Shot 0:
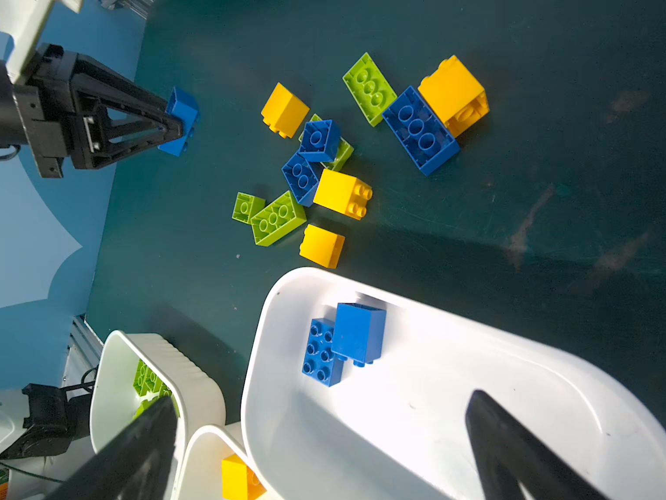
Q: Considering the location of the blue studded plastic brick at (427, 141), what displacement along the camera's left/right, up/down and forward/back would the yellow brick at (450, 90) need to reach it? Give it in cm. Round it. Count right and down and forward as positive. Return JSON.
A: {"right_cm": -1, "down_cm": 3, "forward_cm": 2}
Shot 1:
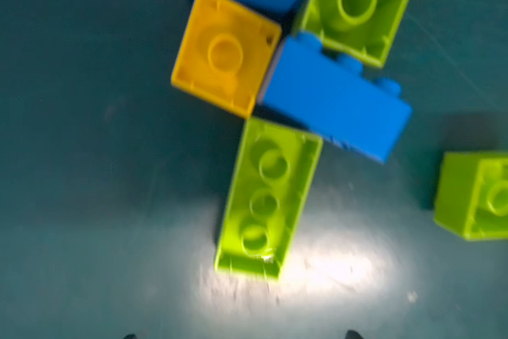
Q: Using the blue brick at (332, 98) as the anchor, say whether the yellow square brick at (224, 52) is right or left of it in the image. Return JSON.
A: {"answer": "left"}
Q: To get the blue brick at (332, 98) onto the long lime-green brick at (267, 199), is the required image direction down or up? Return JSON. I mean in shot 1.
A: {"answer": "down"}
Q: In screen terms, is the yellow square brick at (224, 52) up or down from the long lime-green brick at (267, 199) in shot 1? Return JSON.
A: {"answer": "up"}
